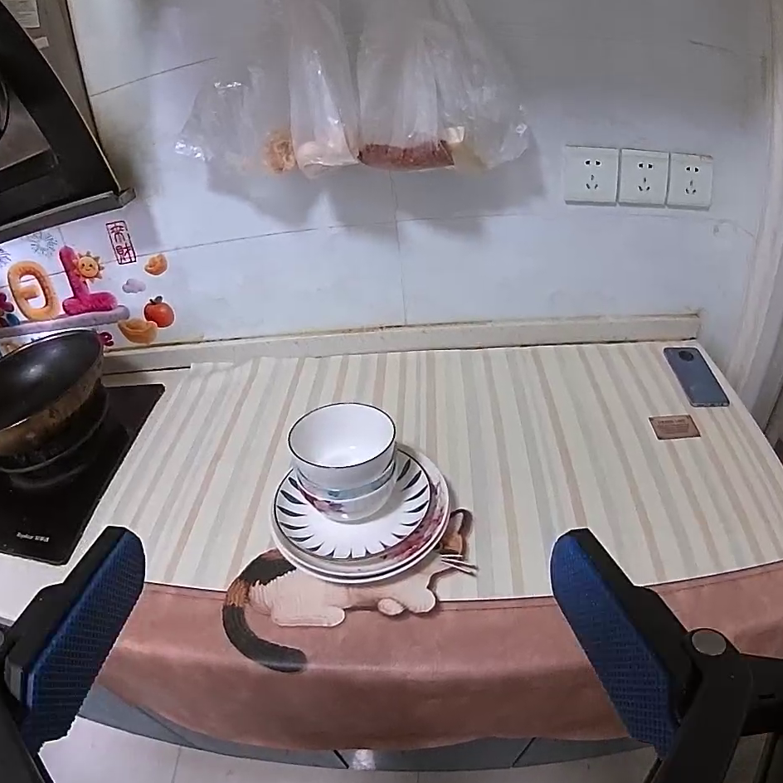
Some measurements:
1. I need the plain white bowl at <342, 447> at the phone at <692, 372>. Do I move it left or right in the picture?
right
2. Is the plain white bowl at <342, 447> narrow enough for the jaws at an opening of 6 cm?
no
